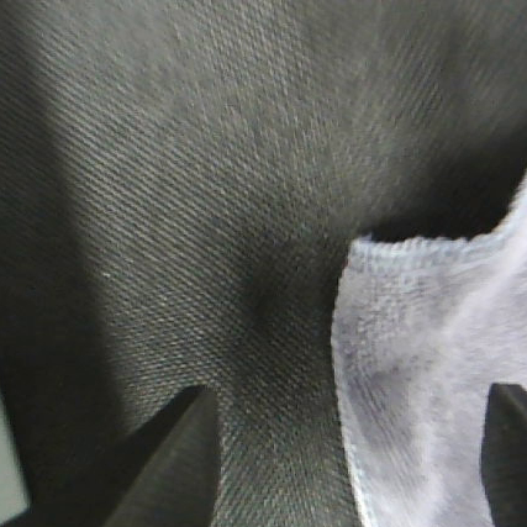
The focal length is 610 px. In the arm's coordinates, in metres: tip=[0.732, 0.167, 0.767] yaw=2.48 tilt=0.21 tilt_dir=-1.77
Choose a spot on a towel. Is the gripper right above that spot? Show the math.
Towel: pixel (451, 358)
Where the gripper would land: (359, 371)
Gap right in the picture ≈ 0.023 m
Gap up in the picture ≈ 0.004 m
Picture right, in the arm's axes = (cos(yaw), sin(yaw)) = (cos(2.48), sin(2.48)) = (-0.789, 0.614)
Picture up, in the arm's axes = (-sin(yaw), cos(yaw)) = (-0.614, -0.789)
Move = gap right × picture right + gap up × picture up = 0.023 × (-0.789, 0.614) + 0.004 × (-0.614, -0.789) = (-0.021, 0.011) m
Goal = tip + move = (0.732, 0.167) + (-0.021, 0.011) = (0.711, 0.178) m
Length of the move = √((-0.021)² + 0.011²) = 0.024 m
Lined up (within 0.02 m)? 0.024 ≥ 0.02, so no
